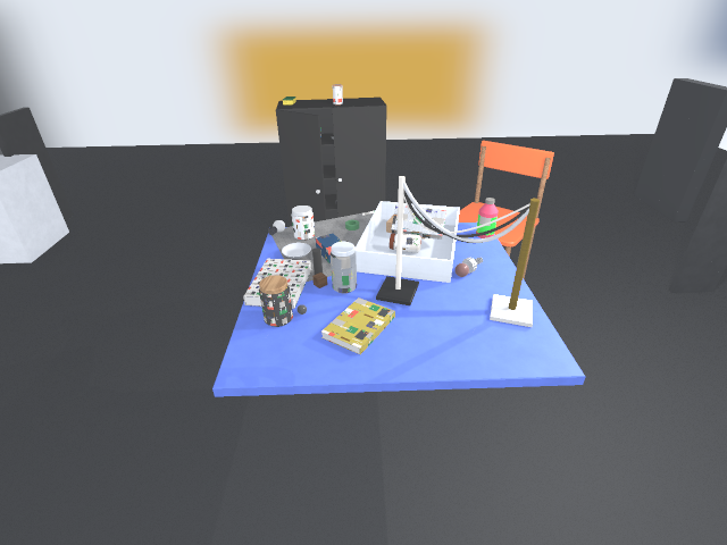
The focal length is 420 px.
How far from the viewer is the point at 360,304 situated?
1.157m

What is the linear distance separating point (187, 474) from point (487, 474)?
1171 millimetres

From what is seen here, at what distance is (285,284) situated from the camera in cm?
107.2

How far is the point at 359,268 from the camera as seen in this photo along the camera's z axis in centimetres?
133.0

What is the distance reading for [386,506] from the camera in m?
1.544

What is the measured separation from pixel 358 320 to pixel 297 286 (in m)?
0.229

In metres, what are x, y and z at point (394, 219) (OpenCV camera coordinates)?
(0.105, -0.178, 1.430)

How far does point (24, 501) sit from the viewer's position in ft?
5.192

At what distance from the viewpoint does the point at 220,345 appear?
2295 millimetres

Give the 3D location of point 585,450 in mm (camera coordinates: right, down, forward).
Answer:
(904, 724, 1727)

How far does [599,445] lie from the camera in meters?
1.744

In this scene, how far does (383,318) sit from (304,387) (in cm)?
27.8

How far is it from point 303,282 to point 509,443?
114.6 centimetres

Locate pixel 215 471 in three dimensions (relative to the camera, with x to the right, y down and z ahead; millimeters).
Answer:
(-584, 785, 1671)

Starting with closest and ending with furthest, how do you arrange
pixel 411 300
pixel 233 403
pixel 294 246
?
1. pixel 411 300
2. pixel 294 246
3. pixel 233 403

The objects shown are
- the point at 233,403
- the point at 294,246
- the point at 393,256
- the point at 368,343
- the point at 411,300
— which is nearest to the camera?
the point at 368,343

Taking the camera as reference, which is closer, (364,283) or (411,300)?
(411,300)

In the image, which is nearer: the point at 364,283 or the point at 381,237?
the point at 364,283

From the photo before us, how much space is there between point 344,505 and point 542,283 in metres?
1.894

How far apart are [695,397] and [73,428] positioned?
279.5cm

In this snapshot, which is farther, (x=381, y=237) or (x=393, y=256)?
(x=381, y=237)

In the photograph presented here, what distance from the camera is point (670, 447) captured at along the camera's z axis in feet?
5.675

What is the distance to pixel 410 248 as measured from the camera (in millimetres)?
1401
